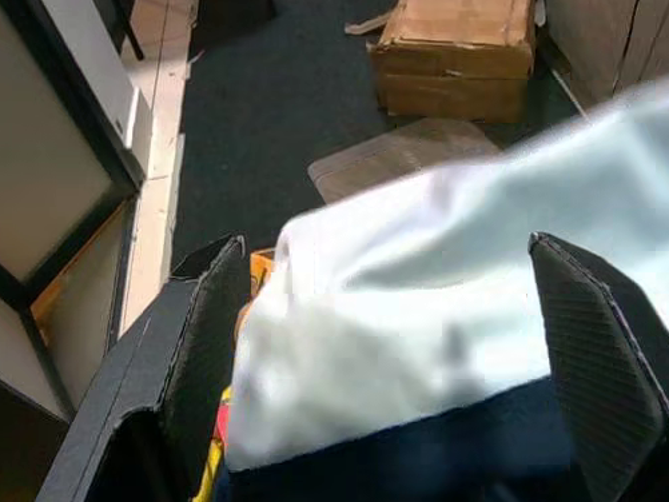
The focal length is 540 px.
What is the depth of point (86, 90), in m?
0.92
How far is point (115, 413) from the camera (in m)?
0.07
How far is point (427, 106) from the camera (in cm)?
106.0
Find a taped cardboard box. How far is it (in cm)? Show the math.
Location: (460, 28)
Opposite edges: (381, 32), (534, 36)
Size in the image = √((534 - 381)² + (36 - 32)²) = 153 px
Actual size ≈ 27.4 cm
Depth = focal length · actual size / size in the image = 540 · 27.4 / 153 = 96.7 cm
